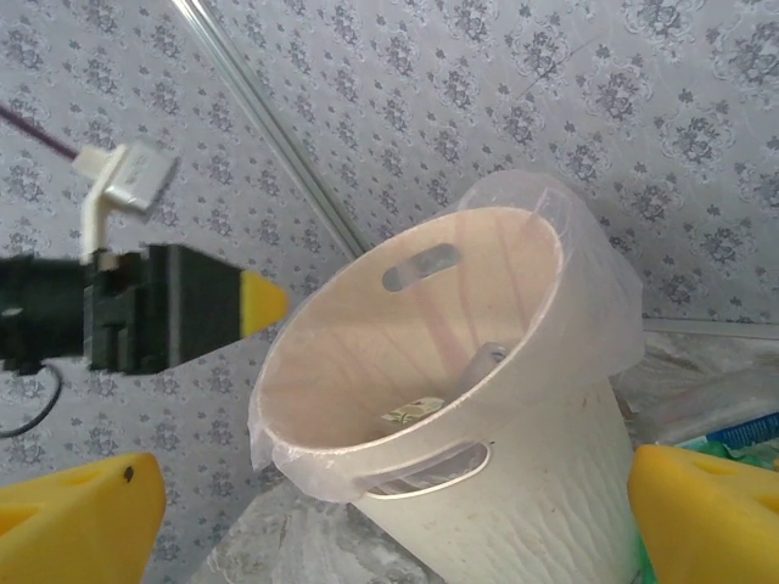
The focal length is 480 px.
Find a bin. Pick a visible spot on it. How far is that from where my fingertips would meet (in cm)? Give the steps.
Where the fingertips would meet: pixel (396, 472), depth: about 9.3 cm
Bin: pixel (499, 487), depth: about 29.2 cm
Forward = object depth - fingertip depth = 29.2 - 9.3 = 19.9 cm
Right of the fingertips: about 6.6 cm
Down from the fingertips: about 8.5 cm
Total distance = sqrt(forward^2 + right^2 + down^2) = sqrt(19.9^2 + 6.6^2 + 8.5^2) = 22.6 cm
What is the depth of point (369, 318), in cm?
49.7
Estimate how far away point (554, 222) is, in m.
0.330
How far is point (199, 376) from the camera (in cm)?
76.3
